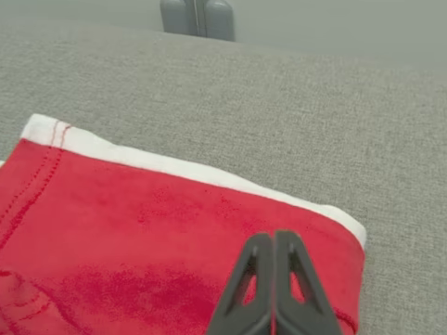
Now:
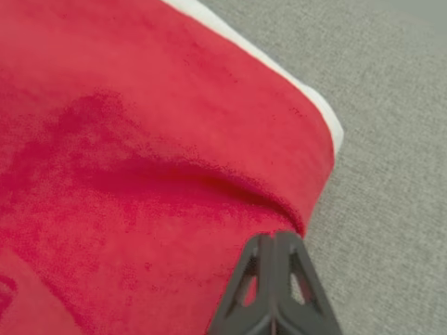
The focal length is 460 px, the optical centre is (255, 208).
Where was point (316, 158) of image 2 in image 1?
[349, 262]
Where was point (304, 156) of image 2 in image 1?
[338, 267]
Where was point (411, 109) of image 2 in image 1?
[416, 168]
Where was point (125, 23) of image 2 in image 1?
[179, 213]
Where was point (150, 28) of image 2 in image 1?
[197, 210]
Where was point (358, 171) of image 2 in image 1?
[387, 244]
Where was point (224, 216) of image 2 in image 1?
hidden
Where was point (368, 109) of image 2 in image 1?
[380, 182]
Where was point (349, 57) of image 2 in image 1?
[350, 138]
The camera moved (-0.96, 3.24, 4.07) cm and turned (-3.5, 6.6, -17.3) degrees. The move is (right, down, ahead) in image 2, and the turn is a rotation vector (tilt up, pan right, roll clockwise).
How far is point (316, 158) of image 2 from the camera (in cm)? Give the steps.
Same point in image 1: (349, 262)
Lens distortion: small
With the camera's turn undone = (349, 262) rotated by (3.5, -6.6, 17.3) degrees = (280, 251)
Shift in y = 251 - 158 = 93 px
Pixels from centre = 251 - 208 = 43 px
Depth = (focal length * move down - pixels from centre * move ahead) / shift = (460 * 3.24 - 43 * 4.07) / 93 = (1490.4 - 175.01) / 93 = 1315.39 / 93 = 14.1 cm
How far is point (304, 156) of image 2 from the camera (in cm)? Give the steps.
Same point in image 1: (338, 267)
Lens distortion: small
With the camera's turn undone = (338, 267) rotated by (3.5, -6.6, 17.3) degrees = (268, 252)
Shift in y = 252 - 156 = 96 px
Pixels from centre = 252 - 208 = 44 px
Depth = (focal length * move down - pixels from centre * move ahead) / shift = (460 * 3.24 - 44 * 4.07) / 96 = (1490.4 - 179.08) / 96 = 1311.32 / 96 = 13.7 cm
